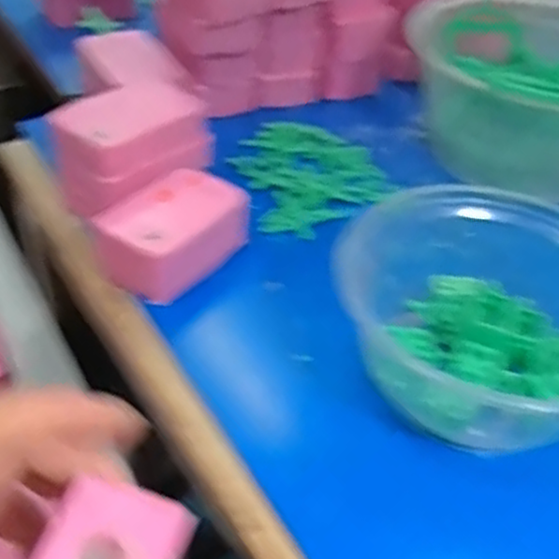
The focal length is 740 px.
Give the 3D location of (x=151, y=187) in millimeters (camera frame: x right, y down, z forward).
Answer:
(-67, -47, 393)

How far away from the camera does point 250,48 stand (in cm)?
48.9

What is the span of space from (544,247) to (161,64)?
0.264 metres

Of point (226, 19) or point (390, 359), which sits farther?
point (226, 19)

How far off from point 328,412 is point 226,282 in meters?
0.094

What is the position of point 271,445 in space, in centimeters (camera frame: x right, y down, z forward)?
(-0.4, 7.8, 34.4)

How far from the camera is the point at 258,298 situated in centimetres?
38.4

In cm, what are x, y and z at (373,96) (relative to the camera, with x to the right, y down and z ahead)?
(6.8, -13.2, 54.7)

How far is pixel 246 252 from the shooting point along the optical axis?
404 mm

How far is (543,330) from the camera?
1.089 ft

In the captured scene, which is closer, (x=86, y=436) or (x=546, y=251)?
(x=86, y=436)

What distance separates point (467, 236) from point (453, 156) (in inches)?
5.49

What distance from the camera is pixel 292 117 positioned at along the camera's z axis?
0.512 metres

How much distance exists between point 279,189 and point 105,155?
0.107 metres

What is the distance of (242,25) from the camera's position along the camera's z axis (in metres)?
0.472

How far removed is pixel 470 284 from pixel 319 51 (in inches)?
9.21

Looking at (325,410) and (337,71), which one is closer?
(325,410)

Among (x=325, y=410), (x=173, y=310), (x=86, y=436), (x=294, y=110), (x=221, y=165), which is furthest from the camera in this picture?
(x=294, y=110)

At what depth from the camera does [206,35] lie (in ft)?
1.520

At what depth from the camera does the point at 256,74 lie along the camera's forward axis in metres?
0.503

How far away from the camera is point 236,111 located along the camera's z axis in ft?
1.672

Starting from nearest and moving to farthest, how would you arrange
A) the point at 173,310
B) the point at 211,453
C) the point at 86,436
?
1. the point at 86,436
2. the point at 211,453
3. the point at 173,310

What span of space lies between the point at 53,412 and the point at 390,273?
206 mm
